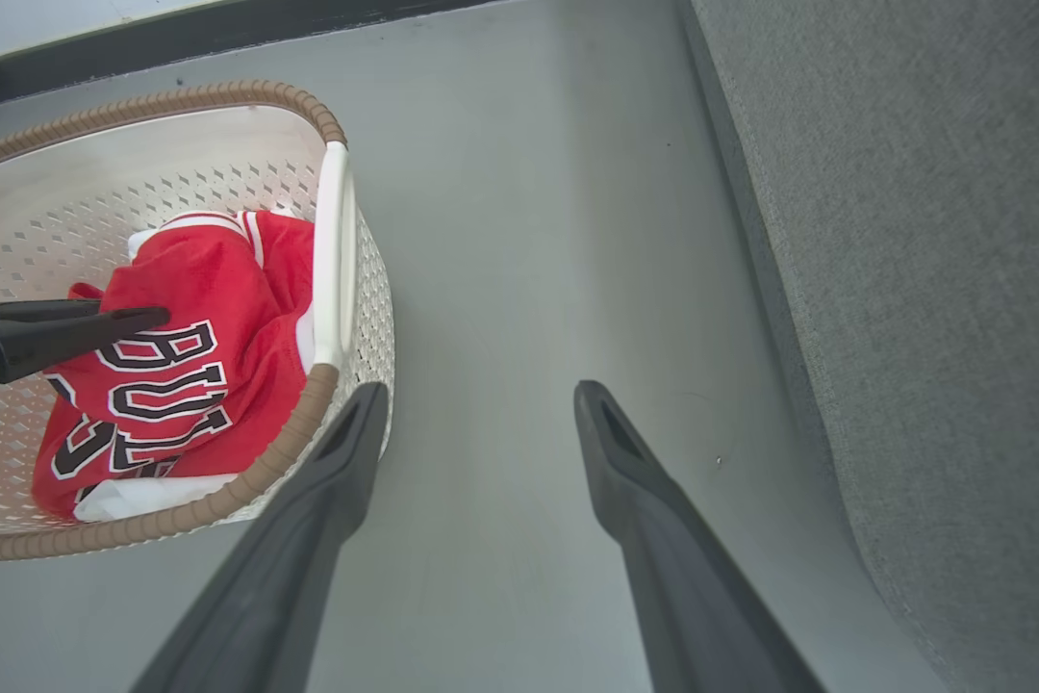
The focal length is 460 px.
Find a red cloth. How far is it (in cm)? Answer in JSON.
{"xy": [178, 400], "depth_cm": 23.9}
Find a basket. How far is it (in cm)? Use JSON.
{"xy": [225, 147], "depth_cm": 27.1}
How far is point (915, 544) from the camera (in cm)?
14.1
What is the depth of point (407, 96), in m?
0.415
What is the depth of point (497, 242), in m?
0.359
